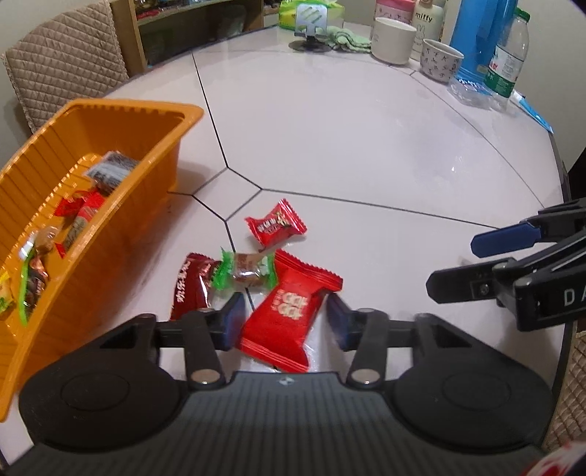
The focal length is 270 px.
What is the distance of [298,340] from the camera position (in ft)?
0.459

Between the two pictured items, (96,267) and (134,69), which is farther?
(134,69)

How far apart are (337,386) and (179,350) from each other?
0.136 m

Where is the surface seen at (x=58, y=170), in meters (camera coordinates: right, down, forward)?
(-0.267, -0.072, 0.231)

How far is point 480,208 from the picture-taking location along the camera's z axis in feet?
0.769

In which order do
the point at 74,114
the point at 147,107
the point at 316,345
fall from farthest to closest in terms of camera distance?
the point at 74,114 → the point at 147,107 → the point at 316,345

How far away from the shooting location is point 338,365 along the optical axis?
0.157 metres

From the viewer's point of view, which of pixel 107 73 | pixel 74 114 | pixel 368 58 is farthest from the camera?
pixel 107 73

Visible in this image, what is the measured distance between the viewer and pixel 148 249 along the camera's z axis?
200mm

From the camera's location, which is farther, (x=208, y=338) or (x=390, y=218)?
(x=390, y=218)

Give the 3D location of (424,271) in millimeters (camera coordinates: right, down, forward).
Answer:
(109, 31, 195)

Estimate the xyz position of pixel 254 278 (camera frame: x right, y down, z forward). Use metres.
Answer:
(-0.020, 0.030, 0.174)

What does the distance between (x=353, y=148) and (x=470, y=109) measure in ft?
0.975

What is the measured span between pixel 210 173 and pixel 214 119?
3.75 inches

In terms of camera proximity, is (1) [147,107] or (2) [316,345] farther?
(1) [147,107]

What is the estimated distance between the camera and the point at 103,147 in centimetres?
25.3

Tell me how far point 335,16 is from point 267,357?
0.683 m

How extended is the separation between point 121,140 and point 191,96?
14.2 cm

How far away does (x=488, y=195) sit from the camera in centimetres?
24.6

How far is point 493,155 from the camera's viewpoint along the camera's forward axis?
293 millimetres

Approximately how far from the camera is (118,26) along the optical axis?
2.005 ft

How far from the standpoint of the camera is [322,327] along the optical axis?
0.171 metres

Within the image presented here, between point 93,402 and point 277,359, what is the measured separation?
0.356 feet
